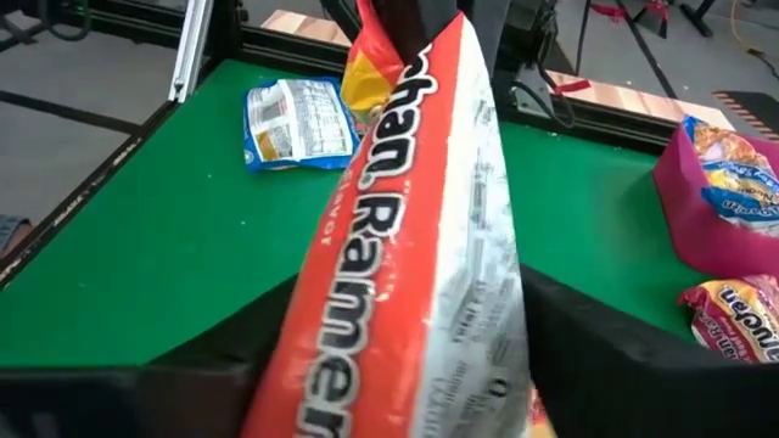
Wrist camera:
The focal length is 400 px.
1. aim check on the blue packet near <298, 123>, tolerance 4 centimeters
No.
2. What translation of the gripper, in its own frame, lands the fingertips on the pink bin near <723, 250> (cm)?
It's 30.4 centimeters right, 10.3 centimeters down and 23.7 centimeters forward in the gripper's frame.
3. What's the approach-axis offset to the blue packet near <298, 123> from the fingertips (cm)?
Roughly 32.3 centimeters.
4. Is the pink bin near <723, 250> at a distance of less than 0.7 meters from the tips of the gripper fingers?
Yes.
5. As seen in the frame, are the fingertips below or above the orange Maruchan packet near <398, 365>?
In the frame, the fingertips are above the orange Maruchan packet near <398, 365>.
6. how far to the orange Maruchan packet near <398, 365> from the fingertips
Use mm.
Distance is 53 millimeters.
